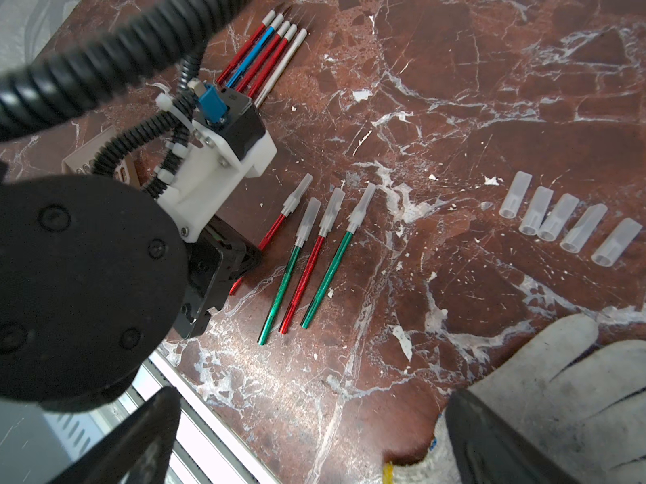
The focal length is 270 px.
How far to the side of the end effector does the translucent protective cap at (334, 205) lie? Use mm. right by 22 mm
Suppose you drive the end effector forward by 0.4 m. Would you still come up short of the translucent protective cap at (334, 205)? no
